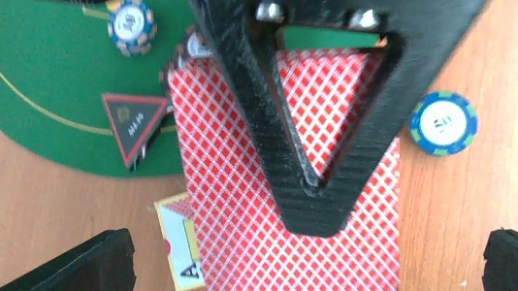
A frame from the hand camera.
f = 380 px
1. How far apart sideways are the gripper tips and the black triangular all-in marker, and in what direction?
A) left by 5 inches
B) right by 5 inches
A)
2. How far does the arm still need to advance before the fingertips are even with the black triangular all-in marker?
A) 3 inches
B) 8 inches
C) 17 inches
B)
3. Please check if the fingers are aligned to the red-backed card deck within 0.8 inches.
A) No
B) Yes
A)
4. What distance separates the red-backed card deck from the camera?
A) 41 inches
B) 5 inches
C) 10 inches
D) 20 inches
B)
